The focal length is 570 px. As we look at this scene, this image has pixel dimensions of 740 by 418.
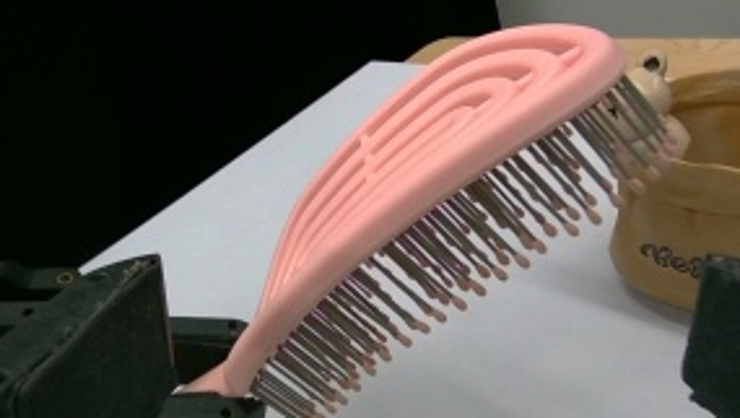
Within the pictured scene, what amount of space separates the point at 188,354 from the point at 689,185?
0.17 m

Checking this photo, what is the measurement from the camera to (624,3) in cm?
136.8

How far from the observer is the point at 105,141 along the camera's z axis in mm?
1156

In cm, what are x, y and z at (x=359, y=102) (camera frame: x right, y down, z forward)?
(-0.9, -10.0, 54.3)

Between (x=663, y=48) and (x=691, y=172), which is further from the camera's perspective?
(x=663, y=48)

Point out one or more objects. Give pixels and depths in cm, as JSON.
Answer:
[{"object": "brush", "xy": [437, 175], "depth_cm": 11.2}]

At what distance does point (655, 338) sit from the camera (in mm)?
228

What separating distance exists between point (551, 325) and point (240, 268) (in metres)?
0.22

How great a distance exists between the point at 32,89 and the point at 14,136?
0.300 feet

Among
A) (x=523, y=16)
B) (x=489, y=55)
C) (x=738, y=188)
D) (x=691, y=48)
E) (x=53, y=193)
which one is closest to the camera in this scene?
(x=489, y=55)

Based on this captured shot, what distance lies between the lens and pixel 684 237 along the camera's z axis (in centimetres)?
20.5

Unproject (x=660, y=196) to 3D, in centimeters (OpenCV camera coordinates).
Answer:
(10.5, -0.5, 20.3)

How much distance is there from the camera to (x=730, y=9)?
1.25 m

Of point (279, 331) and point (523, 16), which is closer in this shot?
point (279, 331)

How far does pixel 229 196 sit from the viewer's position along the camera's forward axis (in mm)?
482

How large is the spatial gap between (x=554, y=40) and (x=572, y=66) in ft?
0.06

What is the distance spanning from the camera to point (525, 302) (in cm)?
26.8

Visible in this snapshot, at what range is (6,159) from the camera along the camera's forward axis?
103.7 centimetres
